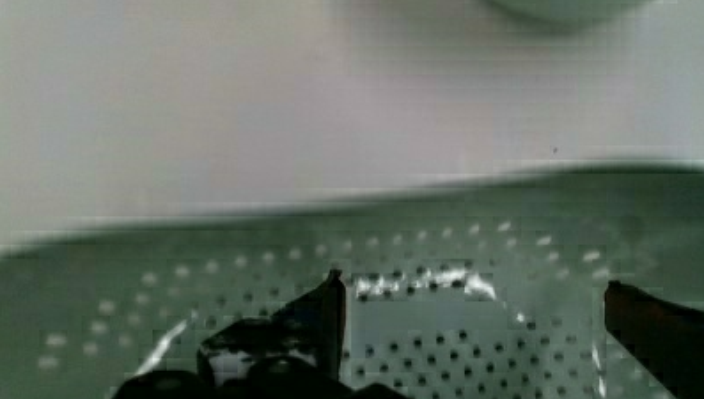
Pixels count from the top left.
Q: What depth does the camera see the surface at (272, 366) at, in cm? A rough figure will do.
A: 10 cm
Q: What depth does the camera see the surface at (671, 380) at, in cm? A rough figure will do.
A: 14 cm
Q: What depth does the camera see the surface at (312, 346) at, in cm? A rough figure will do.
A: 11 cm
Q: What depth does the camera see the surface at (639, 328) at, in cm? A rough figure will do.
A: 15 cm
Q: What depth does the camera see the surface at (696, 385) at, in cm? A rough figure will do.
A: 12 cm
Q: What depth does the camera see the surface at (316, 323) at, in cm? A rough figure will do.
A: 12 cm
